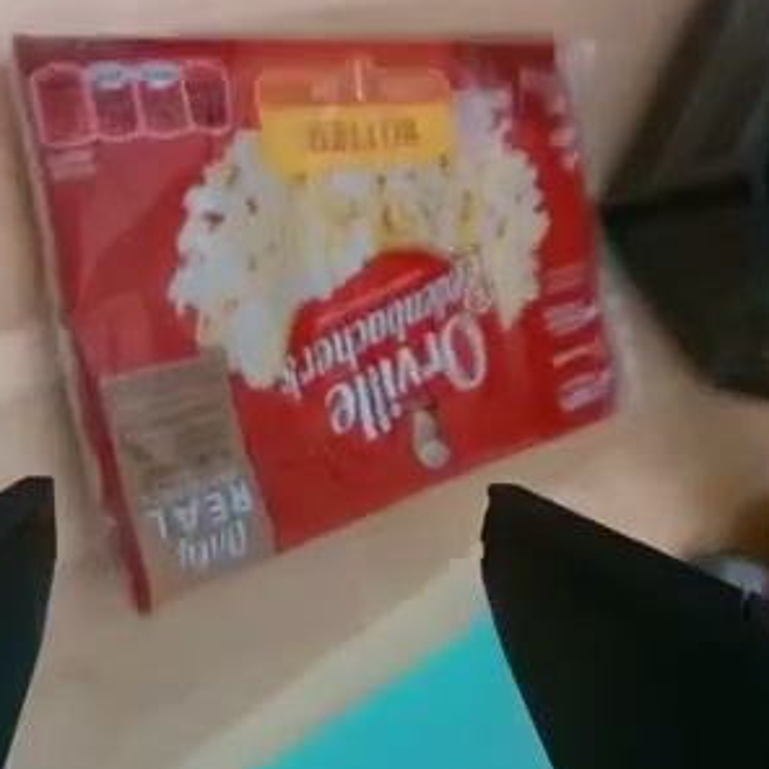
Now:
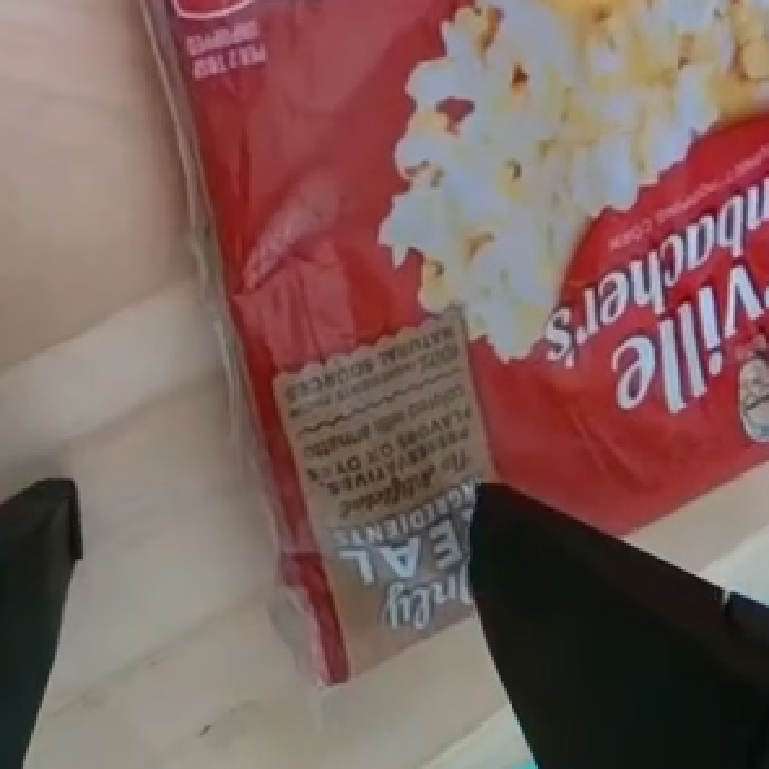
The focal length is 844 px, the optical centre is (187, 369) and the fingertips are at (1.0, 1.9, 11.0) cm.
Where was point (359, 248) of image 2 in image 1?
[154, 300]
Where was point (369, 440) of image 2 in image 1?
[163, 428]
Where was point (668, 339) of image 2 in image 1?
[362, 388]
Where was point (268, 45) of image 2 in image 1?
[98, 167]
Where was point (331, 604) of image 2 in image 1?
[137, 549]
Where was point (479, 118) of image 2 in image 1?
[228, 227]
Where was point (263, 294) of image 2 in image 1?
[92, 323]
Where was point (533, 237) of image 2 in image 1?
[267, 308]
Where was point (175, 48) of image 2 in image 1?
[40, 161]
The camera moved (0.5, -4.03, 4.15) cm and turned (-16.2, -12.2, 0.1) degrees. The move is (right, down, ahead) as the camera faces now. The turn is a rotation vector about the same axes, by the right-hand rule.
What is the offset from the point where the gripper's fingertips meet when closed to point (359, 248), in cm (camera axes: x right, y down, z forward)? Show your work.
In image 1: (154, 300)
Lens distortion: small
Without the rotation = (154, 300) rotated by (16.2, 12.2, -0.1) degrees = (340, 43)
Parallax in y = 43 - 248 = -205 px
Pixels from centre = 43 - 369 = -326 px
Depth = (focal length * move down - pixels from centre * move ahead) / parallax = (844 * (-4.03) - (-326) * 4.15) / (-205) = (-3401.32 - (-1352.9)) / (-205) = -2048.42 / (-205) = 10.0 cm
Right of the camera = (x - centre x) * depth / focal length = (359 - 187) * 10.0 / 844 = 2.0 cm
Down from the camera = (y - centre y) * depth / focal length = (248 - 369) * 10.0 / 844 = -1.4 cm
Offset = (right, down, depth) - fingertips = (2.0, -1.4, 10.0) - (1.0, 1.9, 11.0) = (1.0, -3.3, -1.0) cm
Is that point where the fingertips would close? no
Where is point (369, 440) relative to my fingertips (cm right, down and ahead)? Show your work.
In image 1: (163, 428)
Lens distortion: small
Without the rotation = (163, 428) rotated by (16.2, 12.2, -0.1) degrees = (347, 184)
Parallax in y = 184 - 440 = -256 px
Pixels from centre = 184 - 369 = -185 px
Depth = (focal length * move down - pixels from centre * move ahead) / parallax = (844 * (-4.03) - (-185) * 4.15) / (-256) = (-3401.32 - (-767.75)) / (-256) = -2633.57 / (-256) = 10.3 cm
Right of the camera = (x - centre x) * depth / focal length = (369 - 187) * 10.3 / 844 = 2.2 cm
Down from the camera = (y - centre y) * depth / focal length = (440 - 369) * 10.3 / 844 = 0.9 cm
Offset = (right, down, depth) - fingertips = (2.2, 0.9, 10.3) - (1.0, 1.9, 11.0) = (1.2, -1.0, -0.7) cm
Is that point where the fingertips would close? maybe
